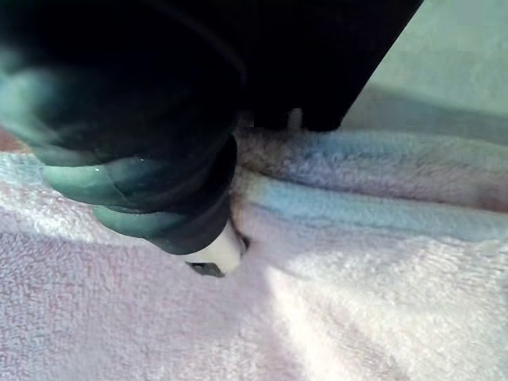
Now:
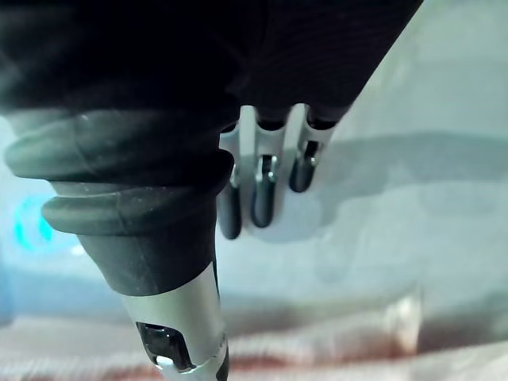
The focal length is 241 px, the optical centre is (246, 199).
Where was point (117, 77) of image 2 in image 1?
on the gripper
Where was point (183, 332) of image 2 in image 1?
on the gripper
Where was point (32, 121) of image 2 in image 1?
moved
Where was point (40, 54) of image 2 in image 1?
on the gripper
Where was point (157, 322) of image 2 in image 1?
on the gripper
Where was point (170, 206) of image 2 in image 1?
on the gripper
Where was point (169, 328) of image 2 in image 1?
on the gripper
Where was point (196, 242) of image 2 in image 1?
on the gripper
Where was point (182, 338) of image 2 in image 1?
on the gripper
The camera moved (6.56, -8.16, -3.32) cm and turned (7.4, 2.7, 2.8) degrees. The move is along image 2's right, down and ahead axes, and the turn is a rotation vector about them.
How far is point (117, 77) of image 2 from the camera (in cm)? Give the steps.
Same point in image 1: it moves with the camera, so can't triangulate
Depth by eye ~ 4.2 cm
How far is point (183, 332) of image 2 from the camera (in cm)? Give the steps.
Same point in image 1: it moves with the camera, so can't triangulate
Depth by eye ~ 7.8 cm
